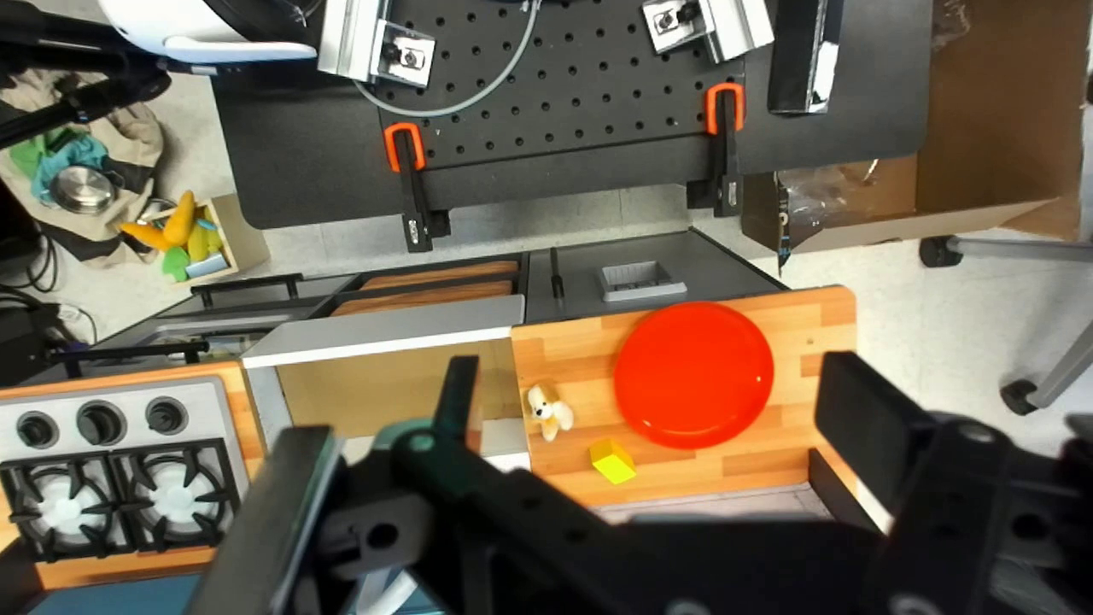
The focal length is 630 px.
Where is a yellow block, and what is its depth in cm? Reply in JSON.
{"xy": [611, 462], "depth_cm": 71.4}
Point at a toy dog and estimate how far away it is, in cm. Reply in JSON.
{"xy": [549, 410], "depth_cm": 70.8}
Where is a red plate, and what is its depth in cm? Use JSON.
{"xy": [694, 377], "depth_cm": 71.5}
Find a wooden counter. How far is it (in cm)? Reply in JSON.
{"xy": [794, 317], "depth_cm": 70.7}
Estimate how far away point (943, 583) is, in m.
0.074
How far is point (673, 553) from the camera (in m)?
0.087
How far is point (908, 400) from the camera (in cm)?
13.3
